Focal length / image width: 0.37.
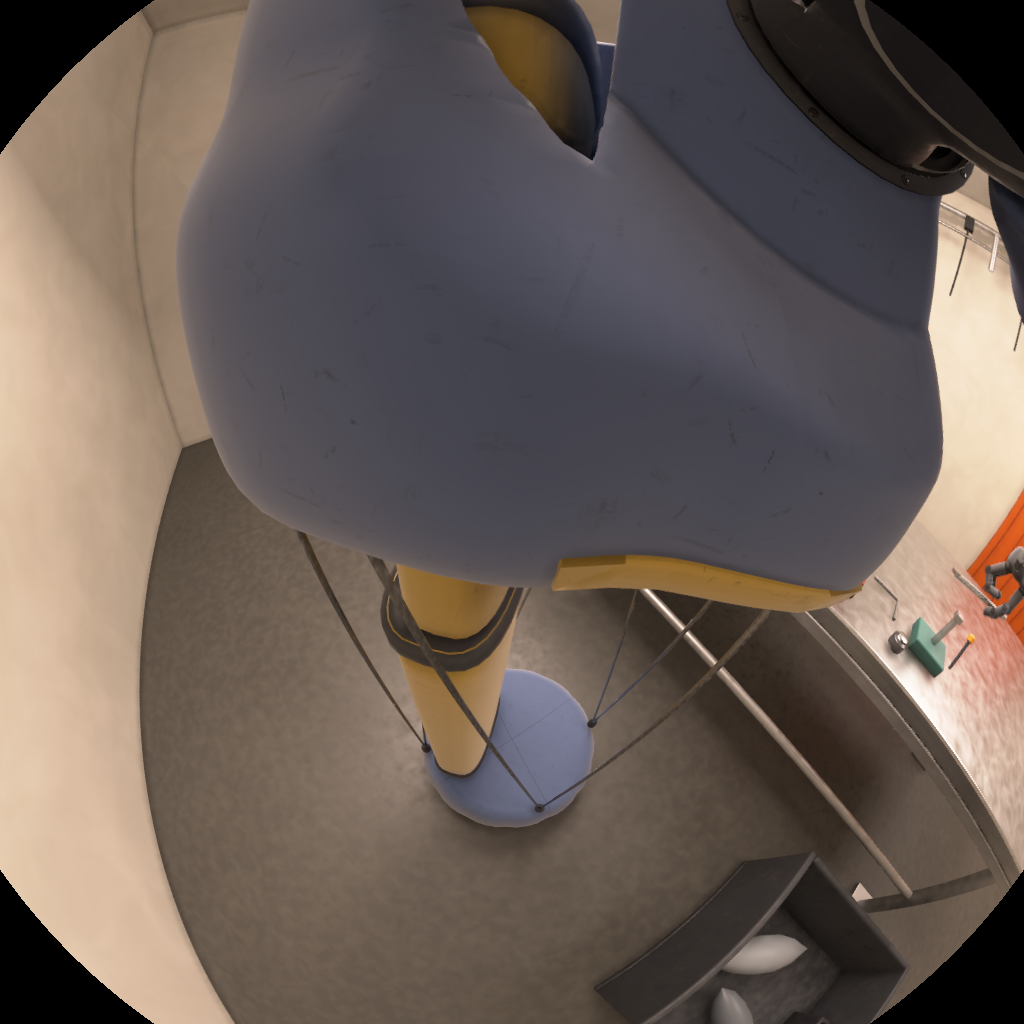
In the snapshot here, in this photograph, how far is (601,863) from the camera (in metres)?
0.816

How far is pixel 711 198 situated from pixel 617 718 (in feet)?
4.893

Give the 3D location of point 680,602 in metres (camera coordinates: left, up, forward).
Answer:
(-0.828, -0.445, 1.689)

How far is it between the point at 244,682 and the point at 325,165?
167.2 centimetres

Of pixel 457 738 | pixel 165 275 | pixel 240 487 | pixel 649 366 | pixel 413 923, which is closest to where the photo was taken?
pixel 649 366

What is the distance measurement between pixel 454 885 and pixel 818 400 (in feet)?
4.515

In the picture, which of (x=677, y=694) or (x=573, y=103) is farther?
(x=677, y=694)

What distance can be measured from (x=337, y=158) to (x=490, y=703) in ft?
2.190

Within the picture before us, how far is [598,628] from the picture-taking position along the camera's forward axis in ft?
5.093

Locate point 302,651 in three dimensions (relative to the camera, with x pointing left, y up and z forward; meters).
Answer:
(0.853, -0.568, 1.298)

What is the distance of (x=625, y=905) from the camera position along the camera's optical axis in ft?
2.256

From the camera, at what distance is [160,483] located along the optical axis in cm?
176.9

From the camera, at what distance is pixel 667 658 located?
1.450 metres

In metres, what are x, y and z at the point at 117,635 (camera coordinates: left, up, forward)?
(1.714, -0.537, 0.920)

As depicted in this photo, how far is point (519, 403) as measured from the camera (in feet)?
0.329

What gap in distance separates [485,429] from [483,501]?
0.027 meters

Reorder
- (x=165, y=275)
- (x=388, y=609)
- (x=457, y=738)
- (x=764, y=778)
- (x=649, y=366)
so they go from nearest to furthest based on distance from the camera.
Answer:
(x=649, y=366) < (x=388, y=609) < (x=457, y=738) < (x=764, y=778) < (x=165, y=275)

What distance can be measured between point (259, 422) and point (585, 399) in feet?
0.393

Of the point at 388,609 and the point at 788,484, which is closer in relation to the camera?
the point at 788,484

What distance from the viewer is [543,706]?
1081 millimetres

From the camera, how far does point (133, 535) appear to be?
50.98 inches

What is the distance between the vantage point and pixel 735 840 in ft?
2.699
